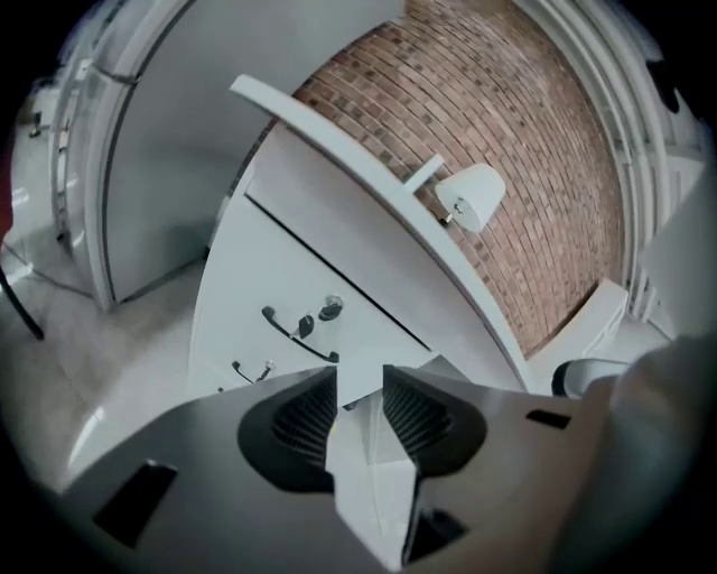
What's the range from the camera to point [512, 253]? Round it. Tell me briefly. The depth is 26 inches.
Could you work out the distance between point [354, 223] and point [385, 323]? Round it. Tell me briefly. That's roughly 5 inches.
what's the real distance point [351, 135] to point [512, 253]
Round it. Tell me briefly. Close to 35 inches.
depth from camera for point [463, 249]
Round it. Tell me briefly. Estimated at 26 inches.
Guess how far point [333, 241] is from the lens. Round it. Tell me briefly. It's about 6 inches away.
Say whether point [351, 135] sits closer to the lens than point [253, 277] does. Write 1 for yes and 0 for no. 0
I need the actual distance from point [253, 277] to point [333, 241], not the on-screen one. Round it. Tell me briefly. approx 4 inches
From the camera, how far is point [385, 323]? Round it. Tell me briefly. I'd say 8 inches.
